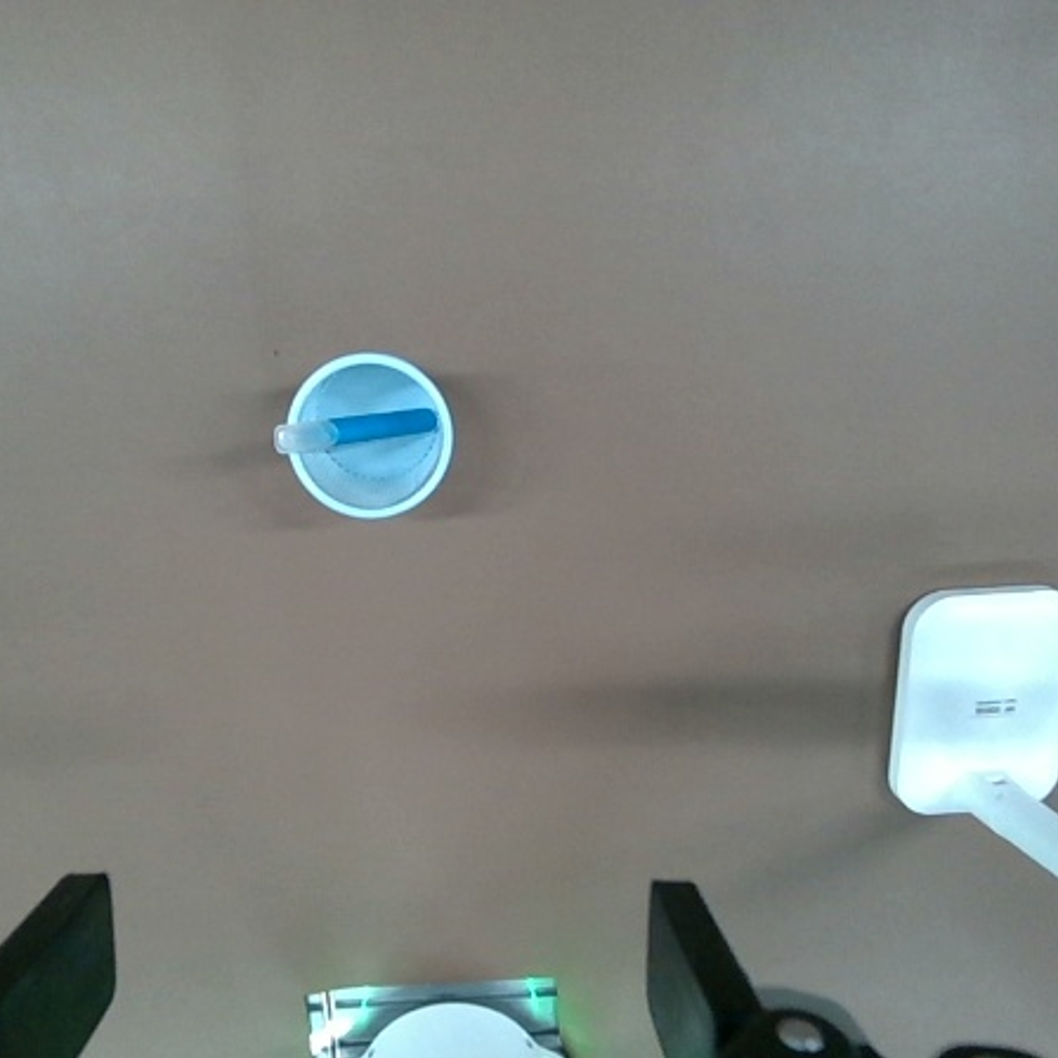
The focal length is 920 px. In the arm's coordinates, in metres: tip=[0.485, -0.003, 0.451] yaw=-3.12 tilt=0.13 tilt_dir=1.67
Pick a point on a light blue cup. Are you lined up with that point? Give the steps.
Light blue cup: at (379, 478)
Going straight down, the gripper lands at: (418, 491)
Gap right in the picture: about -0.025 m
Gap up in the picture: about 0.012 m
Picture right, in the arm's axes = (cos(yaw), sin(yaw)) = (cos(-3.12), sin(-3.12)) = (-1.000, -0.022)
Picture up, in the arm's axes = (-sin(yaw), cos(yaw)) = (0.022, -1.000)
Move = gap right * picture right + gap up * picture up = -0.025 * (-1.000, -0.022) + 0.012 * (0.022, -1.000) = (0.025, -0.011) m
Goal = tip + move = (0.485, -0.003) + (0.025, -0.011) = (0.510, -0.014) m
Distance to move = sqrt(0.025^2 + (-0.011)^2) = 0.027 m
Lined up (within 0.02 m)? 0.027 >= 0.02, so no
